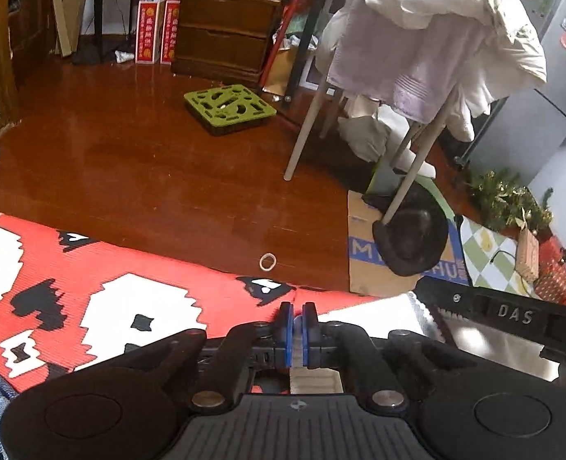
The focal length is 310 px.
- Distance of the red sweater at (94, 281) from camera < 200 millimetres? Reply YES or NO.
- YES
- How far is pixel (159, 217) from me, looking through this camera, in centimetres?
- 78.6 centimetres
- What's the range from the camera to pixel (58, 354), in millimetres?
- 117 millimetres
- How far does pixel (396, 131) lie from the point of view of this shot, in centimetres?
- 116.0 centimetres
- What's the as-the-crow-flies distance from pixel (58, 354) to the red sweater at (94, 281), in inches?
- 1.9 inches
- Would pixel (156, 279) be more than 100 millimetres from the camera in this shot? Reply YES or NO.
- YES
